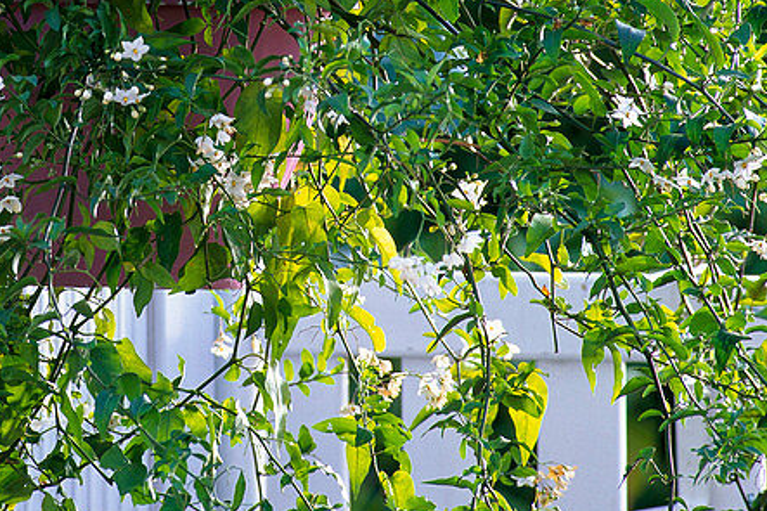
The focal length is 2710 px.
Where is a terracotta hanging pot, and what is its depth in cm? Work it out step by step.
Location: (75, 184)
Edges: (33, 279), (253, 12)
Size in pixels = √((253 − 33)² + (279 − 12)²) = 346 px
True size ≈ 24.0 cm
Distance = focal length × true size / size in pixels = 2710 × 24.0 / 346 = 188.0 cm
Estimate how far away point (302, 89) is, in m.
1.77
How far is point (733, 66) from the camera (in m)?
1.96
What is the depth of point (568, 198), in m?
1.79
